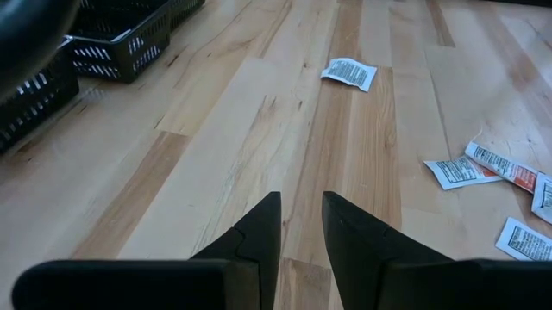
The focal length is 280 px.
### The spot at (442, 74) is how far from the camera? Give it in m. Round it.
about 0.33 m

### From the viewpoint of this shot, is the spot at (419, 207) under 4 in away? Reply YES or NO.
NO

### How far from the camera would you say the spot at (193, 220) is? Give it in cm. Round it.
about 19 cm

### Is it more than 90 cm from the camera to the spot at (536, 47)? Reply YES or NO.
NO

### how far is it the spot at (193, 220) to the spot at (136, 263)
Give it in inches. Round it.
about 7 in

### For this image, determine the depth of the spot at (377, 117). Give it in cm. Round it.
about 27 cm

